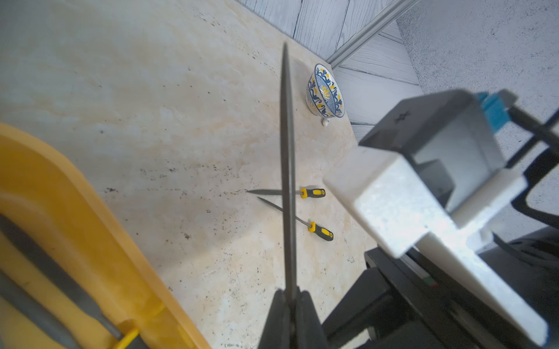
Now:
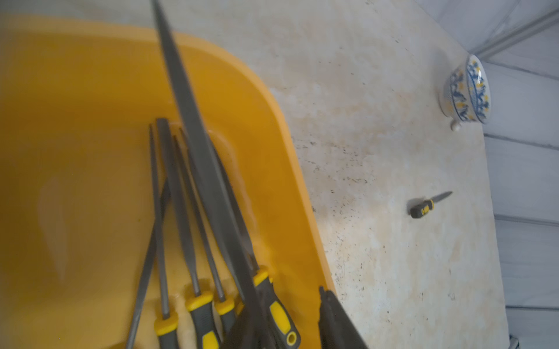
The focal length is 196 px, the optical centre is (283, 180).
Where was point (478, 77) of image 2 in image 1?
[329, 81]
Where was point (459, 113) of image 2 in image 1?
[321, 112]
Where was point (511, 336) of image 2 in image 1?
hidden
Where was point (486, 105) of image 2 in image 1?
[340, 102]
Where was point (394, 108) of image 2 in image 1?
[264, 117]
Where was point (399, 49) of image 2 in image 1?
[258, 64]
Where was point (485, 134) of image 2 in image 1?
[352, 123]
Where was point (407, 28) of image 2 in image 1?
[263, 46]
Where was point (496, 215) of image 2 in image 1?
hidden
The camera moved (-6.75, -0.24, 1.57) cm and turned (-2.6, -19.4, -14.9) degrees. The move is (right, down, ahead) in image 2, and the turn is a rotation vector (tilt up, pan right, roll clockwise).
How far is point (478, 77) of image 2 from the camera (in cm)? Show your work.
Same point in image 1: (329, 81)
Lens distortion: small, but non-square pixels can throw off triangulation
Depth ≈ 40.4 cm
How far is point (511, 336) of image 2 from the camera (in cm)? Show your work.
Same point in image 1: hidden, so can't triangulate
Depth ≈ 50.6 cm
